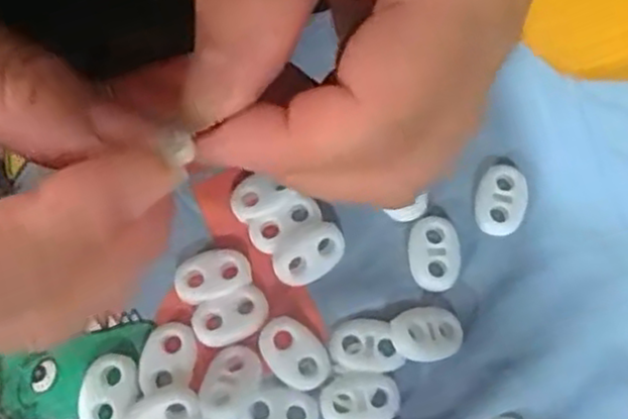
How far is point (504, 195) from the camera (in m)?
0.216
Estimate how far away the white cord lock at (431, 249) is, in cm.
21.5
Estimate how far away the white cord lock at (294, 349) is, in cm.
20.2
